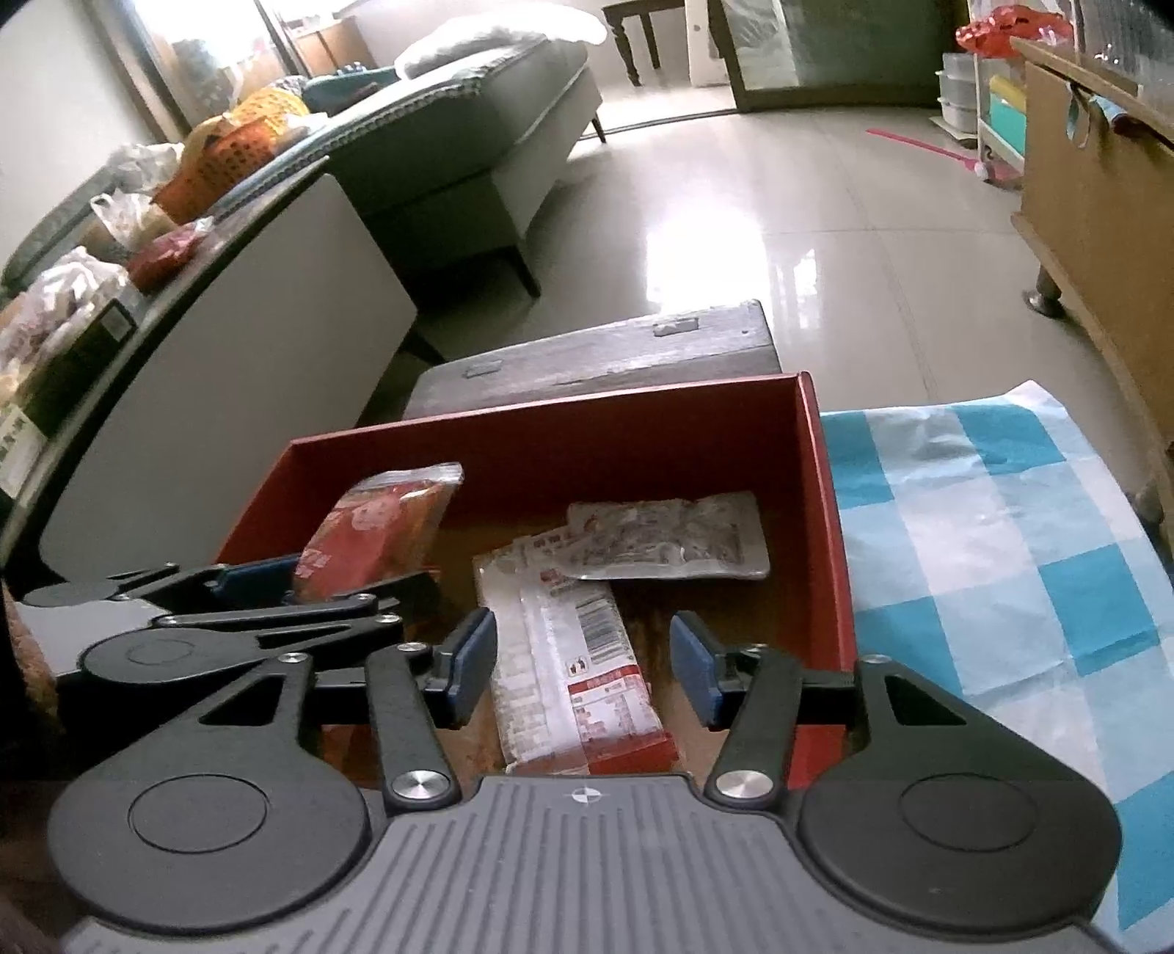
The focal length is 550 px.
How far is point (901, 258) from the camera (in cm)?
70.4
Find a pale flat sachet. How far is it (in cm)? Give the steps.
Pixel: (668, 540)
Edge pixels: (563, 537), (764, 535)
Apparent size = √((764 - 563)² + (537 - 535)²) = 201 px
Physical size ≈ 9.0 cm
Distance = focal length · physical size / apparent size = 550 · 9.0 / 201 = 24.6 cm
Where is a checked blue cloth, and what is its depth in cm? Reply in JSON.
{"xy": [991, 529], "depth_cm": 19.7}
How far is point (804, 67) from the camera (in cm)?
115.9
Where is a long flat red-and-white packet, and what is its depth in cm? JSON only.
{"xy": [573, 654], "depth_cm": 20.2}
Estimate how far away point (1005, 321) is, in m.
0.562
